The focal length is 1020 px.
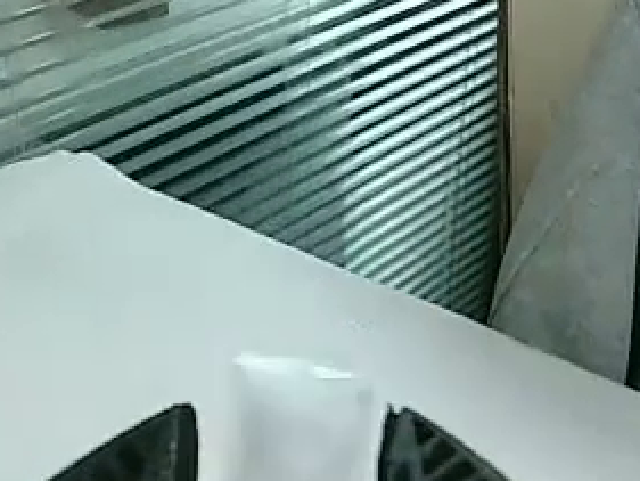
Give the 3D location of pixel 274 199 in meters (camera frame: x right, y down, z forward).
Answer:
(-0.051, -0.045, 1.140)

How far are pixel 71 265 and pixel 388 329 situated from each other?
20.4 cm

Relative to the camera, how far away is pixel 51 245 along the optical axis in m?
0.663

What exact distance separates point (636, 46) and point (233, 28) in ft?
1.827

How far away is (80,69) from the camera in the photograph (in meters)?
0.882

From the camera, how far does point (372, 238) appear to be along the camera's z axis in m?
1.306

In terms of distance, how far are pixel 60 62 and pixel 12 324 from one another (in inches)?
13.56

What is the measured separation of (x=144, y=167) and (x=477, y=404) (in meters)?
0.529

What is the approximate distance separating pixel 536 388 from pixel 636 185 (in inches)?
4.68

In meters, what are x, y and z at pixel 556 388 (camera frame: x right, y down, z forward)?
(0.127, 0.080, 0.558)

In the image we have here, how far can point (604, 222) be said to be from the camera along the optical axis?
0.566 metres

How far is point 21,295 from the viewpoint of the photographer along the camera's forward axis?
1.998 ft

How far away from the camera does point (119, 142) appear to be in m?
0.948

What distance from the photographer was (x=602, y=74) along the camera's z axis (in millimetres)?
545

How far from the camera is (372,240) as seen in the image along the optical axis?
1308 mm

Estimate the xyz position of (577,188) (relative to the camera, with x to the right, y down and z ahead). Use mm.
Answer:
(139, -28, 566)

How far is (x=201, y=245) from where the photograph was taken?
66.7 cm
